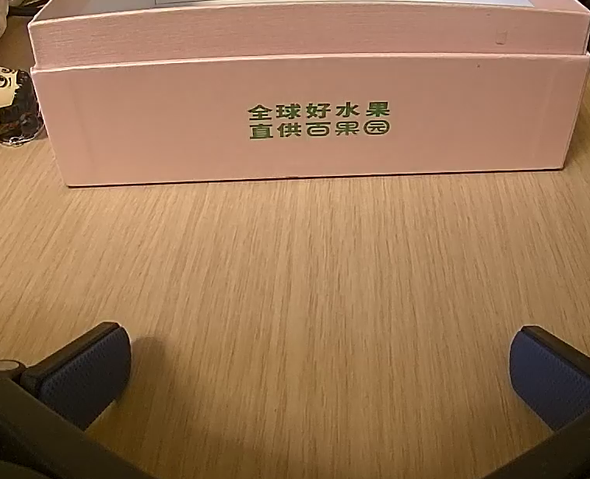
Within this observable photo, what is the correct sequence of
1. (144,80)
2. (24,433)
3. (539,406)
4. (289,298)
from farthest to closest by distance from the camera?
(144,80) → (289,298) → (539,406) → (24,433)

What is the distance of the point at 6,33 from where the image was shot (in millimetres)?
334

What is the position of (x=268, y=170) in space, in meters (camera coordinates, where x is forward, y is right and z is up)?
(0.209, -0.010, 0.024)

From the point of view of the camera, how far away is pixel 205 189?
0.681ft

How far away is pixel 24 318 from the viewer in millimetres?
163

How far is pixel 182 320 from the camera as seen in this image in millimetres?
163

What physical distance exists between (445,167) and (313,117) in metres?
0.05

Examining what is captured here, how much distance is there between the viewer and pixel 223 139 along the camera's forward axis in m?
0.20

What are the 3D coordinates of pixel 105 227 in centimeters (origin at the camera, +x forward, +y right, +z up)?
(19.3, -6.4, 0.3)

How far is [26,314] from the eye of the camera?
0.538 ft

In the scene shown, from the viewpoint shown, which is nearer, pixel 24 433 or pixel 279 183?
pixel 24 433

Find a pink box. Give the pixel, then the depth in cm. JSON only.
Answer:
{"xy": [311, 128], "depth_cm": 20.2}

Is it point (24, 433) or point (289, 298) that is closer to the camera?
point (24, 433)

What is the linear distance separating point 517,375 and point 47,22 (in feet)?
0.58

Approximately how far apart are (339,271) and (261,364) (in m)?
0.04

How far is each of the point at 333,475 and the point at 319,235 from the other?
0.271 ft

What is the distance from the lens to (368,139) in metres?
0.20

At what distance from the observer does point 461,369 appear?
0.483ft
